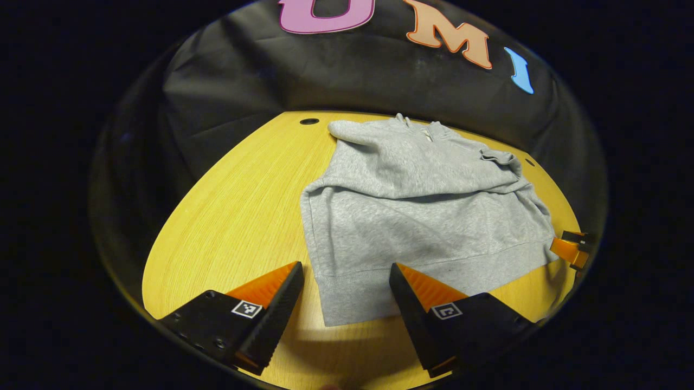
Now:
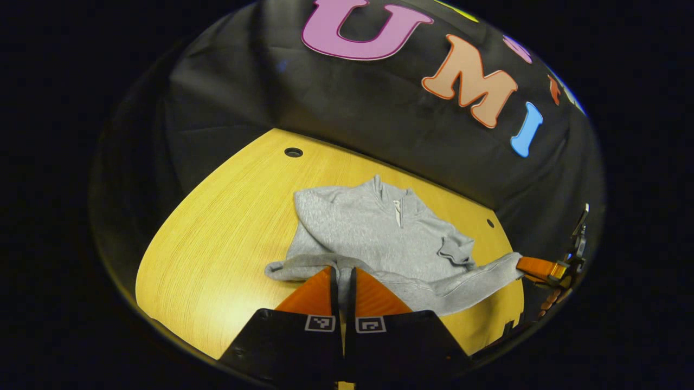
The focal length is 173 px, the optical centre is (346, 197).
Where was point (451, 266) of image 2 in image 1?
[498, 166]
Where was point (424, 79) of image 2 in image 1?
[407, 34]
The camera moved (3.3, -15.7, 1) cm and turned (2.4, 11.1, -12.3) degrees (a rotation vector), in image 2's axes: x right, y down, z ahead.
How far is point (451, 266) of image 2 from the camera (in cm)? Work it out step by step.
Same point in image 1: (498, 166)
Lens distortion: too large to triangulate
Estimated depth: about 29.5 cm
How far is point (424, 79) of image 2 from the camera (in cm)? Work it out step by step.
Same point in image 1: (407, 34)
Lens distortion: too large to triangulate
Estimated depth: about 27.5 cm
